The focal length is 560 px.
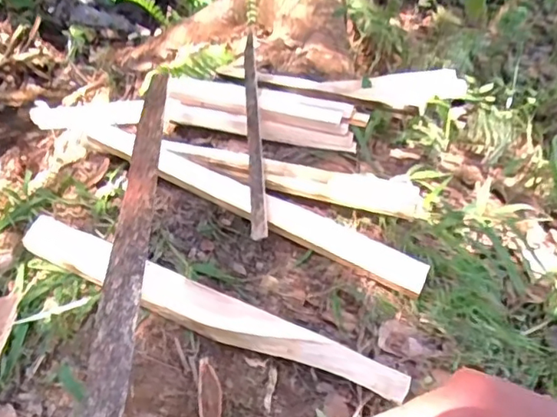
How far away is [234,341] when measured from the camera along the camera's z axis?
841 millimetres

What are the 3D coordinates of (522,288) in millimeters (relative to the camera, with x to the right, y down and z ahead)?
(444, 146, 1036)

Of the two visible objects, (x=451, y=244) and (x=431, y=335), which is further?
(x=451, y=244)

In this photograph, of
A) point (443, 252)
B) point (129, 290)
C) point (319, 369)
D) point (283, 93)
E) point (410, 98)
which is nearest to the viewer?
point (129, 290)

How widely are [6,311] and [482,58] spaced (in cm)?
156.2

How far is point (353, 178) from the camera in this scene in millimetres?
1021

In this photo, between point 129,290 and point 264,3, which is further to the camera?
point 264,3

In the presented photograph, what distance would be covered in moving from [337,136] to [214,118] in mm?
265

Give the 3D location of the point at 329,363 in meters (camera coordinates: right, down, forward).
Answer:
(0.072, 0.221, 0.799)

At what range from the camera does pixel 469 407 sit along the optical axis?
12.13 inches

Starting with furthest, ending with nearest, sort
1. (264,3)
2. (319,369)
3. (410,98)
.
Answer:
(264,3) > (410,98) > (319,369)

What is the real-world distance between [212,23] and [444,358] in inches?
61.78

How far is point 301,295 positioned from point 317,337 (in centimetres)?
12.9

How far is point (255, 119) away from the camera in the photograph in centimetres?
112.6

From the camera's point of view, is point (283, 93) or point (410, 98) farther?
point (410, 98)

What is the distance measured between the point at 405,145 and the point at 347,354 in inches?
22.25

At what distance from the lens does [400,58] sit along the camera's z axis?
1.649 metres

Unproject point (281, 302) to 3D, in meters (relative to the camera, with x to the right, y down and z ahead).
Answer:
(0.005, 0.155, 0.921)

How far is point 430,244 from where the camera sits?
99.6cm

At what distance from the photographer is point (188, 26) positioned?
6.745ft

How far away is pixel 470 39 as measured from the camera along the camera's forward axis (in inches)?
74.12

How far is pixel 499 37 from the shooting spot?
2558 millimetres

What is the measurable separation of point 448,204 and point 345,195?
0.247 m
